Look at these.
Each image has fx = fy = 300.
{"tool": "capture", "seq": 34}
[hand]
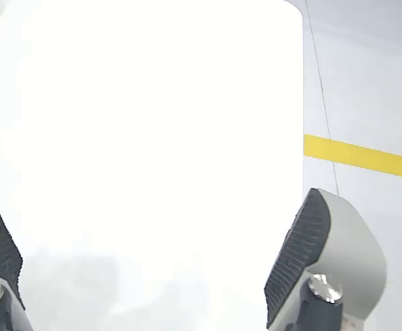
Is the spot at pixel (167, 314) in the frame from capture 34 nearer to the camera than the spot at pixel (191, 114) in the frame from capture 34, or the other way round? Comparing the spot at pixel (191, 114) in the frame from capture 34 with the spot at pixel (167, 314) in the frame from capture 34, the nearer to the camera is the spot at pixel (167, 314) in the frame from capture 34.
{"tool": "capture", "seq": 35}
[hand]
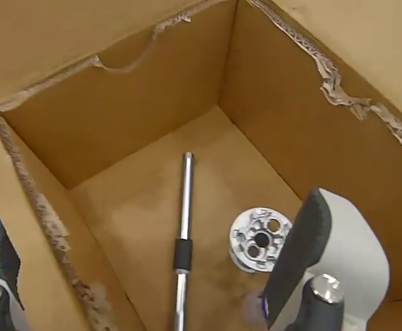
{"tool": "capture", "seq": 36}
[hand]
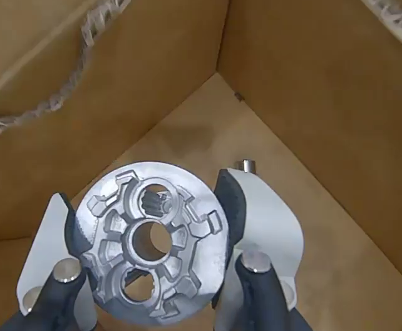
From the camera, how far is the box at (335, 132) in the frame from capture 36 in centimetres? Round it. The camera is separated from the box at (335, 132) in the frame from capture 36 by 20cm.
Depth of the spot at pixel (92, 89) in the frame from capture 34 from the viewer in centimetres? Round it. The camera is separated from the spot at pixel (92, 89) in the frame from capture 34 by 30cm.
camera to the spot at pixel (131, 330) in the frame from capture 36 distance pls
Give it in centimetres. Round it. The range from the camera to the spot at pixel (131, 330) in the frame from capture 36 is 24cm.
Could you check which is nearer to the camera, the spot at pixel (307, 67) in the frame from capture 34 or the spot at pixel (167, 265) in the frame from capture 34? Of the spot at pixel (307, 67) in the frame from capture 34 and the spot at pixel (167, 265) in the frame from capture 34, the one in front from the camera's view is the spot at pixel (167, 265) in the frame from capture 34.
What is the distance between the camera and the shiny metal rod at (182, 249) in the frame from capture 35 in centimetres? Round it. Judging by eye, the shiny metal rod at (182, 249) in the frame from capture 35 is 30cm from the camera.
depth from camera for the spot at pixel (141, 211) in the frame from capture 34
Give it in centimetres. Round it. Looking through the camera, the spot at pixel (141, 211) in the frame from capture 34 is about 25cm away.
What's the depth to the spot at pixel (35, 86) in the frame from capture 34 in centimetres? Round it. From the lens, the spot at pixel (35, 86) in the frame from capture 34 is about 28cm away.
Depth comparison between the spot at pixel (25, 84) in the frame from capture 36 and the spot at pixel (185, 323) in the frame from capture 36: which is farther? Between the spot at pixel (25, 84) in the frame from capture 36 and the spot at pixel (185, 323) in the frame from capture 36, the greater distance from the camera belongs to the spot at pixel (185, 323) in the frame from capture 36.
